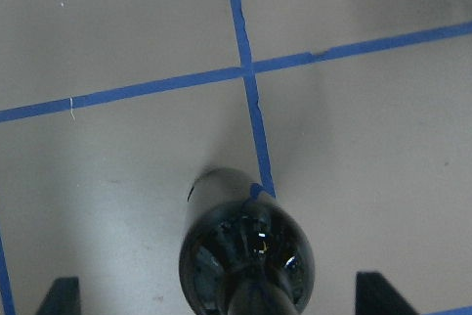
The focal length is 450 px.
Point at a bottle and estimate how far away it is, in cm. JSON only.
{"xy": [244, 258], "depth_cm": 21.6}
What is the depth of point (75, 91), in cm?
38.7
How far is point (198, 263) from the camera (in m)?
0.228
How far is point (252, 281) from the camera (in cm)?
19.8
